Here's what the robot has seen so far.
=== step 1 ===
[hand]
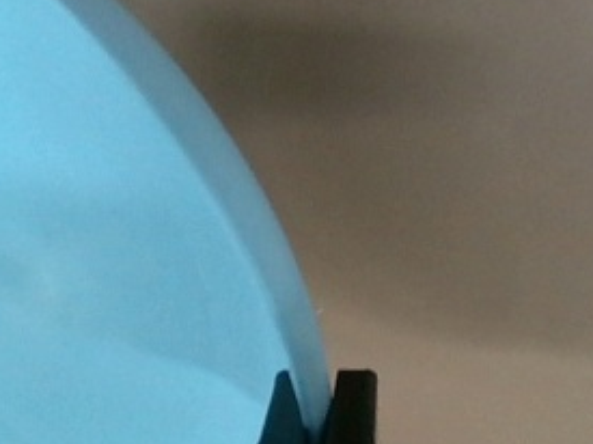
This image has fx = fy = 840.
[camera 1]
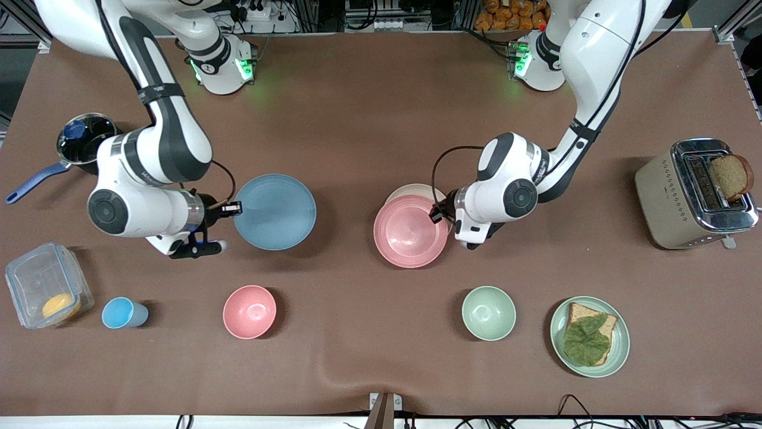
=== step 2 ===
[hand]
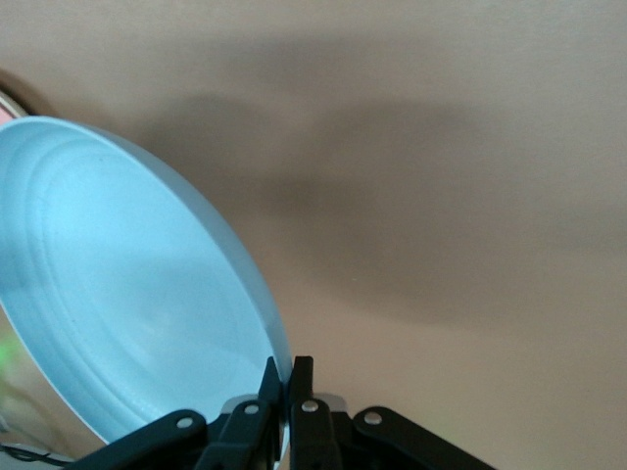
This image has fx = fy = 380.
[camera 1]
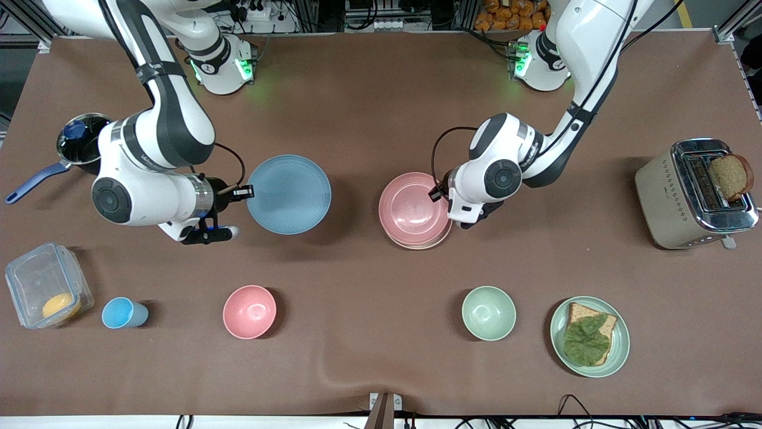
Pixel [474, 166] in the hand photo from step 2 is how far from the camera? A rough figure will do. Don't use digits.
Two hundred ninety-six millimetres
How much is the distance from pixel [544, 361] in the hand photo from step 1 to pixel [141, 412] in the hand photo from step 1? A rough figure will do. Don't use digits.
Two hundred eight millimetres
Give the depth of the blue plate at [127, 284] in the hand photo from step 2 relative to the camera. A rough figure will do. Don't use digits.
One hundred ninety-five millimetres
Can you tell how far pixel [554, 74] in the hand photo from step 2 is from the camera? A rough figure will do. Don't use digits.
Two hundred fifty-four millimetres
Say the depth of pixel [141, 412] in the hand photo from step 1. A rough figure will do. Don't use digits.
Two hundred eleven millimetres
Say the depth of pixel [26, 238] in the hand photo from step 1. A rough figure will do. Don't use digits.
Two hundred millimetres
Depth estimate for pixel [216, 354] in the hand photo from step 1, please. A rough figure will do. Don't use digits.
One hundred ninety millimetres
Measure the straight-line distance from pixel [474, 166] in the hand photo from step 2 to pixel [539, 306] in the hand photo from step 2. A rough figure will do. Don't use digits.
One hundred forty-eight millimetres
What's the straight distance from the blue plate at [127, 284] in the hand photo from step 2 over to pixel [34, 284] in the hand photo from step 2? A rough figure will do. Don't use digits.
Sixty-four millimetres
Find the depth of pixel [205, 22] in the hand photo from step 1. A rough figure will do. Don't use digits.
Three hundred nineteen millimetres
